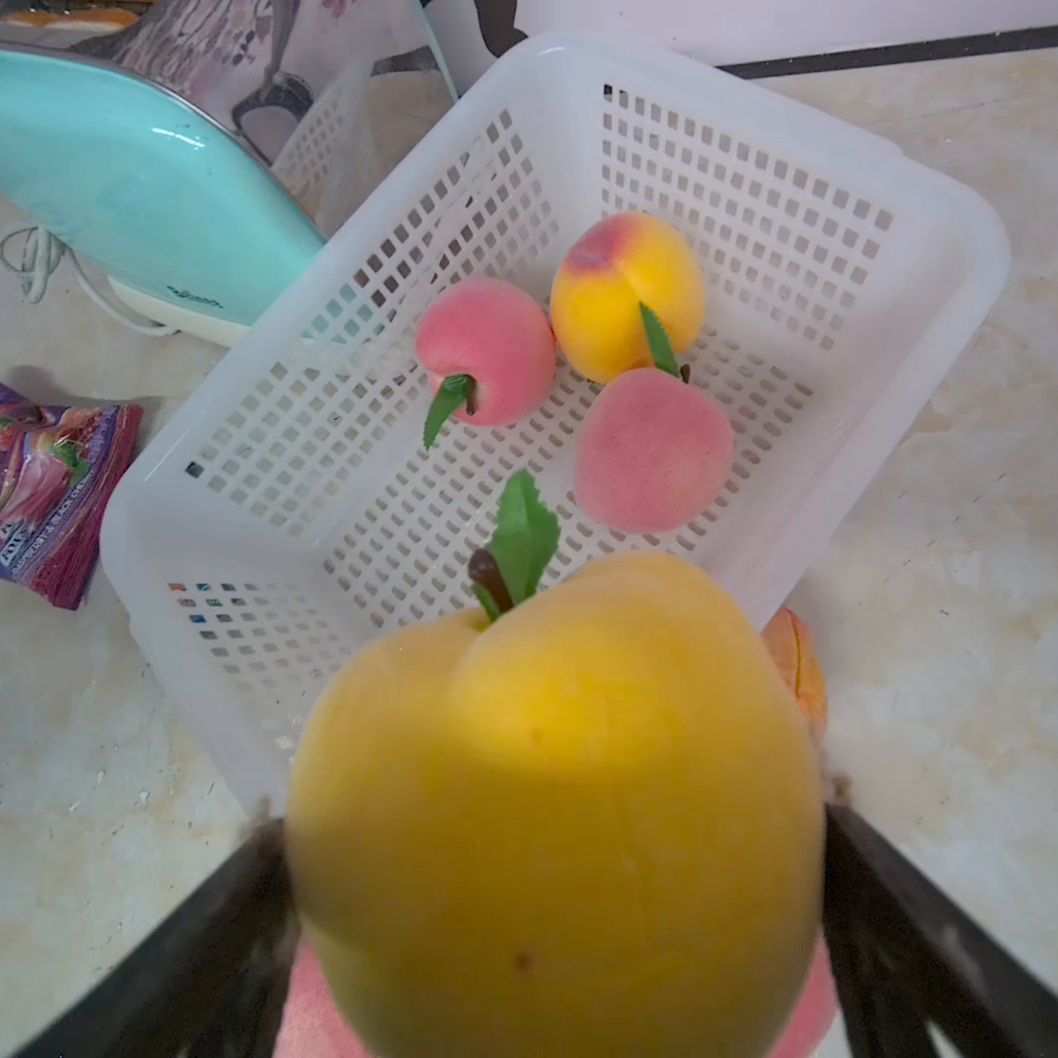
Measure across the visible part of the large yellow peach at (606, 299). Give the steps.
True span ≈ 8.0 cm
Opposite edges: (552, 322), (698, 263)
Apparent span = √((698 - 552)² + (322 - 263)²) = 157 px
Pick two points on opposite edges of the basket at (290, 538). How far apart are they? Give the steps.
True span ≈ 36.1 cm
Opposite edges: (228, 784), (830, 117)
Apparent span = √((830 - 228)² + (784 - 117)²) = 898 px
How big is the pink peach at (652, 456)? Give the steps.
True span ≈ 7.1 cm
Opposite edges: (584, 422), (720, 490)
Apparent span = √((720 - 584)² + (490 - 422)²) = 152 px
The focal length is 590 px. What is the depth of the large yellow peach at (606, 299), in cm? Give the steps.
Depth = focal length × true span / apparent span = 590 × 8.0 / 157 = 30.1 cm
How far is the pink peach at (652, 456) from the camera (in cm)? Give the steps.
Depth = focal length × true span / apparent span = 590 × 7.1 / 152 = 27.6 cm
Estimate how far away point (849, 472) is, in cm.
21.6
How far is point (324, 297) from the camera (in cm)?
30.5
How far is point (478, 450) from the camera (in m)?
0.364
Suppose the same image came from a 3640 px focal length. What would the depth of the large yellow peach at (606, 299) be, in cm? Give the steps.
Depth = focal length × true span / apparent span = 3640 × 8.0 / 157 = 185.5 cm
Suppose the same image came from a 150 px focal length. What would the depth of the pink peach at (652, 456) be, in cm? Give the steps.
Depth = focal length × true span / apparent span = 150 × 7.1 / 152 = 7.0 cm
